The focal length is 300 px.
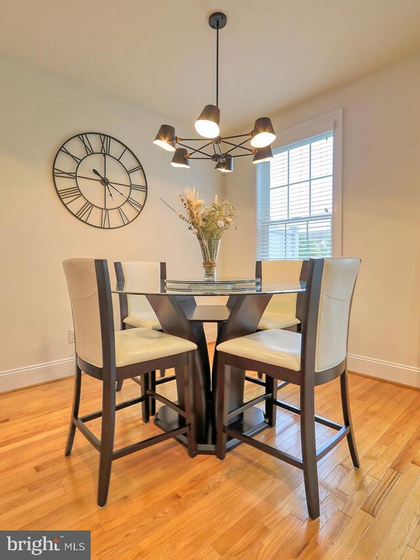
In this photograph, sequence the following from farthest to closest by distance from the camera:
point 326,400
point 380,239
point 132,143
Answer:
point 132,143 > point 380,239 > point 326,400

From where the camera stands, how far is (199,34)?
6.97ft

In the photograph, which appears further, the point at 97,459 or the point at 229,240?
the point at 229,240

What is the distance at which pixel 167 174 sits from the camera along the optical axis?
3342 millimetres

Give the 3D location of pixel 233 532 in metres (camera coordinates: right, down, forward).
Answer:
(0.09, 0.95, 1.13)

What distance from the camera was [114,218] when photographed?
296cm

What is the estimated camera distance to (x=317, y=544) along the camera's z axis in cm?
108

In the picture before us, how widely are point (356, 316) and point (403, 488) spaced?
1.62m

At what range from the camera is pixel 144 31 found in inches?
82.6

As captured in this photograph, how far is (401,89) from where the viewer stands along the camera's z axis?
2430 millimetres

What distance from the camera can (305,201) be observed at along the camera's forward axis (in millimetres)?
3107

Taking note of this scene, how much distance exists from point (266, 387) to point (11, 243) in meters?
2.25

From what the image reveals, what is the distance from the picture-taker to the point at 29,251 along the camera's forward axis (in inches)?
98.3

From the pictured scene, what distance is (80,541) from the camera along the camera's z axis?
1091 mm

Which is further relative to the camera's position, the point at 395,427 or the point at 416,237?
the point at 416,237

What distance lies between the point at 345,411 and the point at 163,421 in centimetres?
106

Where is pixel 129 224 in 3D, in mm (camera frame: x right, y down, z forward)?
(-828, -567, 3070)

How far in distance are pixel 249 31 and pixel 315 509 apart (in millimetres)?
2817

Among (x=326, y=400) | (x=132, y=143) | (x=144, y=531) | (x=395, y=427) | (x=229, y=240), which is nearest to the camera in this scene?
(x=144, y=531)

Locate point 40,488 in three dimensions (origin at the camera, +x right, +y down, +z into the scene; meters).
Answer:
(-0.77, 0.94, 1.35)

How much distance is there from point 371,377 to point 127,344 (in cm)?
225

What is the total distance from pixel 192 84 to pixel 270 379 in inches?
103

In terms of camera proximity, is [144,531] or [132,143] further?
[132,143]
